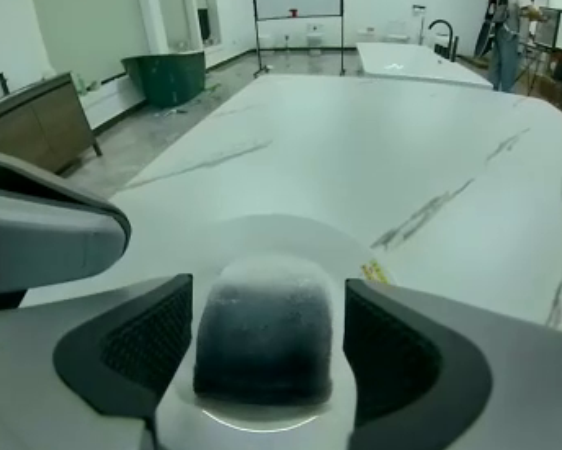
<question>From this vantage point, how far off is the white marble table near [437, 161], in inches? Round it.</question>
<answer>It's about 10 inches away.</answer>
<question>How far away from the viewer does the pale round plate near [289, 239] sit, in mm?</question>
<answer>Around 186 millimeters.</answer>
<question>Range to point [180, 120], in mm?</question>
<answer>Looks like 2204 millimeters.</answer>
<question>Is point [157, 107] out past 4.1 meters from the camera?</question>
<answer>No</answer>
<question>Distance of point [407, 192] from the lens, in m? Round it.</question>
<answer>Approximately 0.22 meters.</answer>
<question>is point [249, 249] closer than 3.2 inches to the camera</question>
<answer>No</answer>
